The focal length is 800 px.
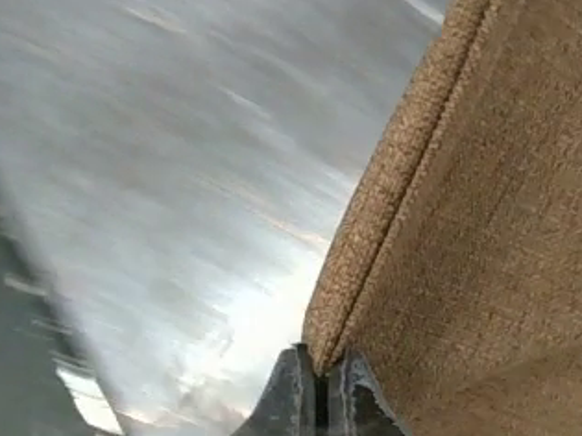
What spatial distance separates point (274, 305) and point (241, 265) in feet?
0.06

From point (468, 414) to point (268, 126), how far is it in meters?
0.13

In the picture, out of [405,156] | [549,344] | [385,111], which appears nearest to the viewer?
[405,156]

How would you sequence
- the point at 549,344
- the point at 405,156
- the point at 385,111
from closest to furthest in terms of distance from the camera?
1. the point at 405,156
2. the point at 549,344
3. the point at 385,111

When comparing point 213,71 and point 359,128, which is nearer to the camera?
point 359,128

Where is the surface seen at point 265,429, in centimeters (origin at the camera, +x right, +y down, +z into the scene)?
(-0.3, 2.7, 10.1)

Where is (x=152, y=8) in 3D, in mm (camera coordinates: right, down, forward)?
(-49, -74, 294)

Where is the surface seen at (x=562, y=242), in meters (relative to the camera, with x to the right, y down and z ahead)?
(0.060, 0.006, 0.172)

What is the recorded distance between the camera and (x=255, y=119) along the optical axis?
0.27 meters

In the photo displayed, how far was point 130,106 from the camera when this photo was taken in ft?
0.96

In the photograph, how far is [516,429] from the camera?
6.94 inches

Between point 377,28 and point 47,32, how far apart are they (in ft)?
0.42

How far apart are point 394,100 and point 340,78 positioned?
0.02m

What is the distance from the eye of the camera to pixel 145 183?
28.5 cm

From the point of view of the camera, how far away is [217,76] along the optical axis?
28.0cm

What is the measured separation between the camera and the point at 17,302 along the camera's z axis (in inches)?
11.68

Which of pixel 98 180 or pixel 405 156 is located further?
pixel 98 180

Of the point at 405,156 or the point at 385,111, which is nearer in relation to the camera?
the point at 405,156

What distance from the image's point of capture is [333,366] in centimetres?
13.1

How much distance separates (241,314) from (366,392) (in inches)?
5.93

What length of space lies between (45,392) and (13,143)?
95mm

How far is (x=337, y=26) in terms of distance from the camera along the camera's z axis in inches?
10.47

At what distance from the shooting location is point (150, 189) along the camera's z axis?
0.932 ft
